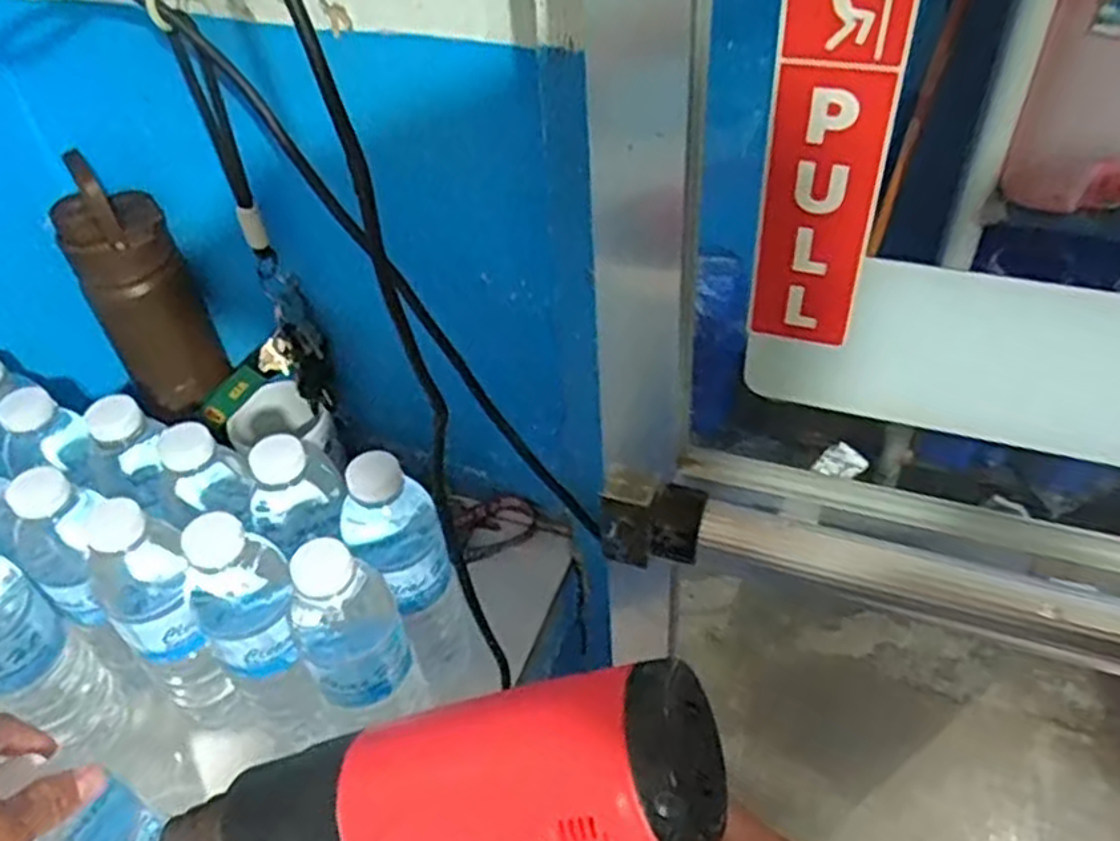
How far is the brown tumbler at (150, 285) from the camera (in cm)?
63.3
